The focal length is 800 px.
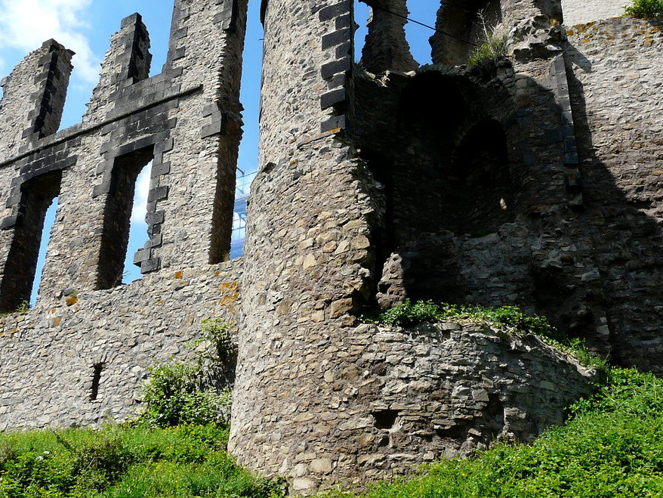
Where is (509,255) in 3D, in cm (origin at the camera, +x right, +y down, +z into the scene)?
(232, 7, 1049)

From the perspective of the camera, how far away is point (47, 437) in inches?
392

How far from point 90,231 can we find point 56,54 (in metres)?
5.18

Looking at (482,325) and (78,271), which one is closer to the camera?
(482,325)

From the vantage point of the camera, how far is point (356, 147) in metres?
9.18

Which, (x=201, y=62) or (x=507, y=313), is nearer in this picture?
(x=507, y=313)

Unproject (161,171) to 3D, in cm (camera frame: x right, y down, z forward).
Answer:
(-265, -120, 1248)

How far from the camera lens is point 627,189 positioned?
35.5 feet

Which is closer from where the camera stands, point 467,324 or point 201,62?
point 467,324

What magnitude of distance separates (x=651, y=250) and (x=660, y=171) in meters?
1.17

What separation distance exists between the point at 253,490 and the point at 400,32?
413 inches

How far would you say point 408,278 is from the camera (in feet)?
36.2

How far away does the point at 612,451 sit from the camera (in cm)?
686

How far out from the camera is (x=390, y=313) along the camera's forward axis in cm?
806

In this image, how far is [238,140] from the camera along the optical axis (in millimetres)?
12556

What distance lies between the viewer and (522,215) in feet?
35.2

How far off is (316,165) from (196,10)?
601 centimetres

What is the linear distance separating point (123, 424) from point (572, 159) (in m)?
6.83

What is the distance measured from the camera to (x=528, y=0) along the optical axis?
505 inches

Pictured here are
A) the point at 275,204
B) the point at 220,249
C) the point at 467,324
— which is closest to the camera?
the point at 467,324

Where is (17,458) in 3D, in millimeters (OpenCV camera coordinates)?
(-3225, 2138, 8509)

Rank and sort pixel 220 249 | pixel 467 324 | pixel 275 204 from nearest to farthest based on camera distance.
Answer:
pixel 467 324 < pixel 275 204 < pixel 220 249

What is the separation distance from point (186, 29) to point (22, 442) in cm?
735
